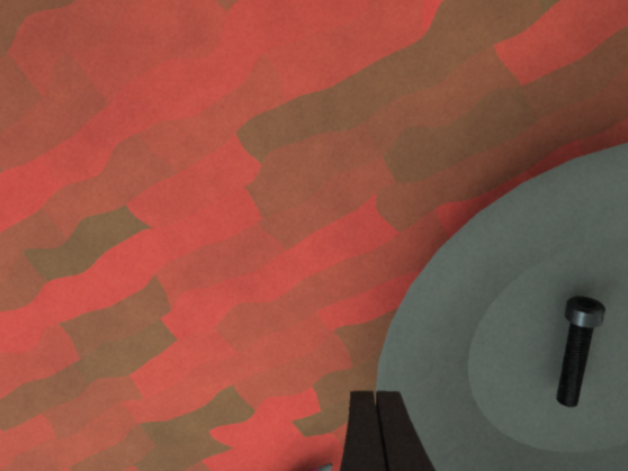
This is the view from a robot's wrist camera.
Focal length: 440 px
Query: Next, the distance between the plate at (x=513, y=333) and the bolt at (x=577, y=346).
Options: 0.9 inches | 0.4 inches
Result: 0.9 inches
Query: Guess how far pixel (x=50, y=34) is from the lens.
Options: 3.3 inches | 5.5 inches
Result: 5.5 inches
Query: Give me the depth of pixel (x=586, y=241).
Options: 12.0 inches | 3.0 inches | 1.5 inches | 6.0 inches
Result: 6.0 inches
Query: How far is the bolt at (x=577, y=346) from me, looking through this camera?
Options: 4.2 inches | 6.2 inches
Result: 6.2 inches
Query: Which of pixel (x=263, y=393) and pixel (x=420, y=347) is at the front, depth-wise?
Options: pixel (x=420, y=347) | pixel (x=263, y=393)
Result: pixel (x=420, y=347)
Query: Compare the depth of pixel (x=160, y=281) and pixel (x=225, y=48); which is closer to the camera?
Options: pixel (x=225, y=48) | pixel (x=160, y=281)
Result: pixel (x=225, y=48)
